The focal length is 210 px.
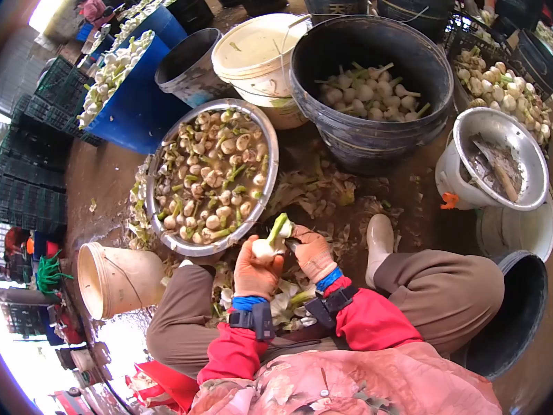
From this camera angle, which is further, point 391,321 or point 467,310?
point 391,321

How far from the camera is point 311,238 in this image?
15.62 inches

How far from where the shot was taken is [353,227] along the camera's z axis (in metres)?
0.66

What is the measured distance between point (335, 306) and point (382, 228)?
0.34m

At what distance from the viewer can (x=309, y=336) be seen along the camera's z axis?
1.536ft

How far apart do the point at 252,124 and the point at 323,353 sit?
2.188 feet

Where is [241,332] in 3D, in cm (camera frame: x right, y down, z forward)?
(-6.6, 22.7, 33.4)

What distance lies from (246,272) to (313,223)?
0.35 m

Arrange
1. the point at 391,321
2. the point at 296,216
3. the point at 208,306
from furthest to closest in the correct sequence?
the point at 296,216, the point at 208,306, the point at 391,321

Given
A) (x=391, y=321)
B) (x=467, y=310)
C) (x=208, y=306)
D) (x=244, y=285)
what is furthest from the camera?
(x=208, y=306)

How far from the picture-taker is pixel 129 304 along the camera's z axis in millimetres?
637

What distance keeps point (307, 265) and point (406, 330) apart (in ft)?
0.70

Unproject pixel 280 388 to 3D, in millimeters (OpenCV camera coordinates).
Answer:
(0, 218, 185)

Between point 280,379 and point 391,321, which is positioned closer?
point 280,379

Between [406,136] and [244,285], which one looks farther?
[244,285]

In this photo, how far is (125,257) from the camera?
687 mm

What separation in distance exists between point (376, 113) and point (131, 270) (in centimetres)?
100.8

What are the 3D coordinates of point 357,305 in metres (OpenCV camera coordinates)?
(0.138, 0.172, 0.321)

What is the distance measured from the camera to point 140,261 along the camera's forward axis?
75.6 centimetres

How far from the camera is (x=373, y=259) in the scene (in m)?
0.55

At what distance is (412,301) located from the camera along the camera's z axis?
0.28 meters

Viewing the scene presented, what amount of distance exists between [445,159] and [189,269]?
2.752 ft

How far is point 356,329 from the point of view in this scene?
0.30 meters
